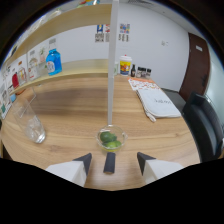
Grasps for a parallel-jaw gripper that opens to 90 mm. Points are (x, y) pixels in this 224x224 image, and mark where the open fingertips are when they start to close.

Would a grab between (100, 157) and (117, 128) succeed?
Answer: No

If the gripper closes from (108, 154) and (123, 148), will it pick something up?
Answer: No

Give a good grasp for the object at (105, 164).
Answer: [[92, 148], [128, 147]]

